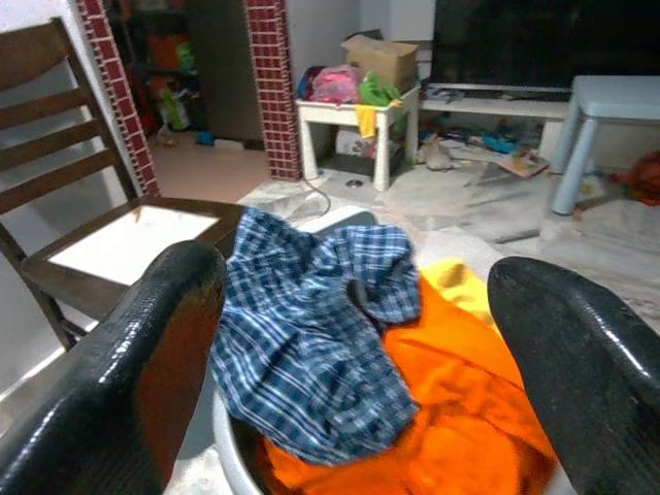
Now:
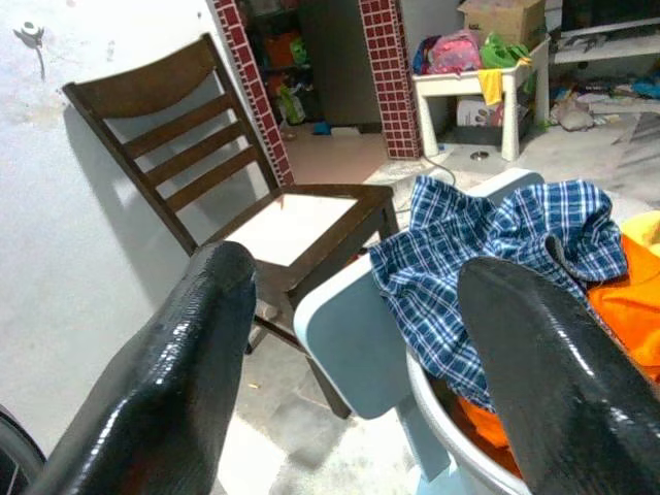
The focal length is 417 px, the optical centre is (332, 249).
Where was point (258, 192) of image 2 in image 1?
[115, 200]
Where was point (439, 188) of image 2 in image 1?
[267, 221]
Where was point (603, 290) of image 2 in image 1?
[400, 331]
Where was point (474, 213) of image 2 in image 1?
[299, 249]
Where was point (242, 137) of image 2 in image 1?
[98, 138]
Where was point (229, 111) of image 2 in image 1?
[83, 108]
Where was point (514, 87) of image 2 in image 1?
[386, 124]
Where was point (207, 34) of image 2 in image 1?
[59, 19]
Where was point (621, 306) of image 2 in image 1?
[411, 347]
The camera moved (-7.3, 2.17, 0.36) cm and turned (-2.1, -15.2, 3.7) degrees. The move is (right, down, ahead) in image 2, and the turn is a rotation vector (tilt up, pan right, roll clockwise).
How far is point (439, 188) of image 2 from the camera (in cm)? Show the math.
Same point in image 1: (267, 221)
Lens distortion: small
Corrected for the turn = (267, 221) rotated by (2.1, 15.2, -3.7) degrees = (376, 206)
Disparity in x = 376 - 439 = -63 px
Pixels from centre = 376 - 332 = 44 px
Depth = (focal length * move right - pixels from centre * move ahead) / disparity = (417 * (-7.3) - 44 * 0.36) / (-63) = (-3044.1 - 15.84) / (-63) = -3059.94 / (-63) = 48.6 cm
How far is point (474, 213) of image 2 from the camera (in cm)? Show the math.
Same point in image 1: (299, 249)
Lens distortion: small
Corrected for the turn = (299, 249) rotated by (2.1, 15.2, -3.7) degrees = (410, 232)
Disparity in x = 410 - 474 = -64 px
Pixels from centre = 410 - 332 = 78 px
Depth = (focal length * move right - pixels from centre * move ahead) / disparity = (417 * (-7.3) - 78 * 0.36) / (-64) = (-3044.1 - 28.08) / (-64) = -3072.18 / (-64) = 48.0 cm
